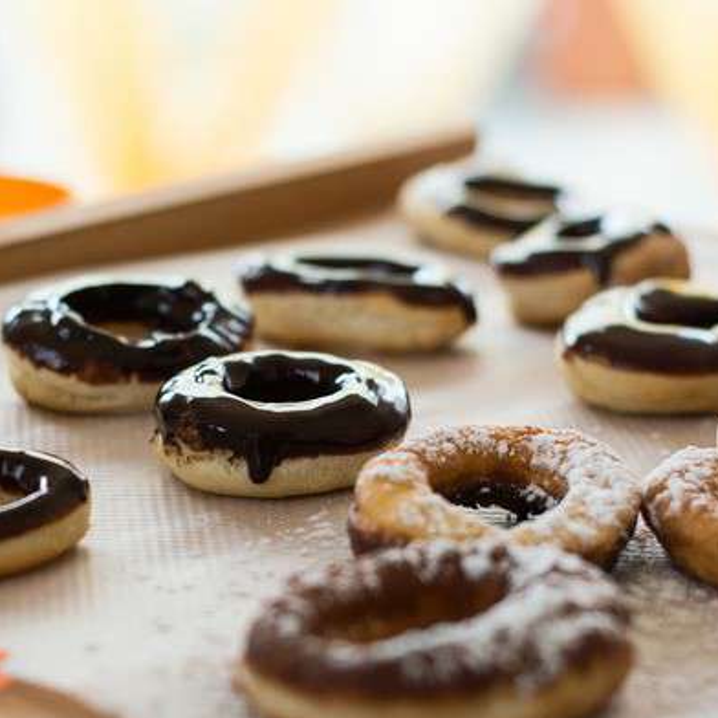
Work out how far the donut @ (438, 654) is from the camera's viewpoint. [inches] About 22.7 inches.
